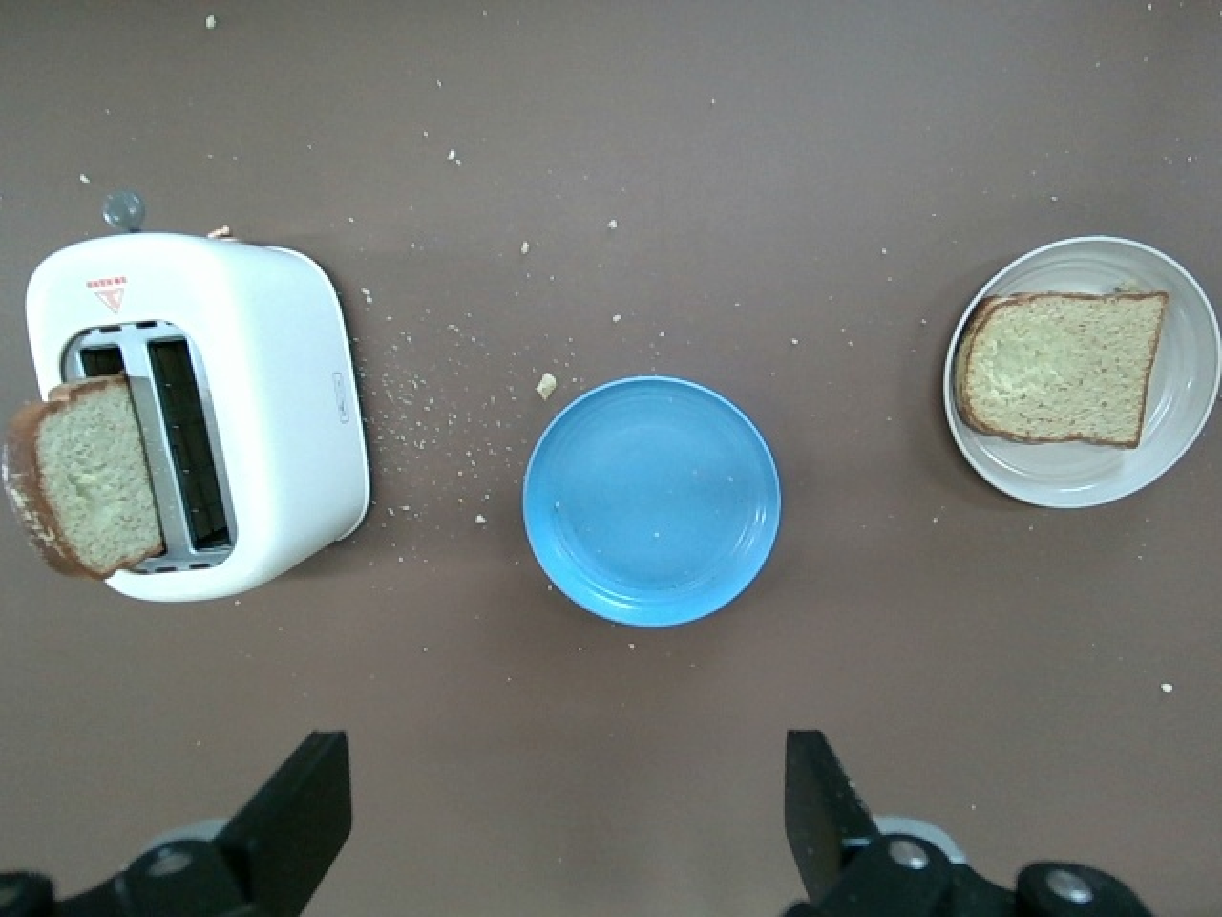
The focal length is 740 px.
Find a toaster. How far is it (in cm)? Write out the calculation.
Pixel: (222, 329)
Edge pixels: (167, 234), (238, 590)
Size in pixels = √((238 - 167)² + (590 - 234)²) = 363 px
True size ≈ 21.3 cm
Distance from the camera = focal length · true size / size in pixels = 740 · 21.3 / 363 = 43.4 cm
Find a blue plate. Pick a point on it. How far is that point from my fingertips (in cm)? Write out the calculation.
Where the fingertips would meet: pixel (571, 746), depth ≈ 16.4 cm
Blue plate: pixel (652, 491), depth ≈ 58.7 cm
Ahead = object depth - fingertip depth = 58.7 - 16.4 = 42.3 cm
Right of the fingertips ≈ 3.8 cm
Down from the fingertips ≈ -4.2 cm
Total distance = √(ahead² + right² + down²) = √(42.3² + 3.8² + (-4.2)²) = 42.7 cm
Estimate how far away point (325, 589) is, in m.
0.622
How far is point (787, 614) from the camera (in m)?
0.606
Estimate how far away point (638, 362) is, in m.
0.574
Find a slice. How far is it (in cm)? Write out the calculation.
Pixel: (73, 467)
Edge pixels: (58, 387), (96, 578)
Size in pixels = √((96 - 58)² + (578 - 387)²) = 195 px
True size ≈ 10.5 cm
Distance from the camera = focal length · true size / size in pixels = 740 · 10.5 / 195 = 39.8 cm
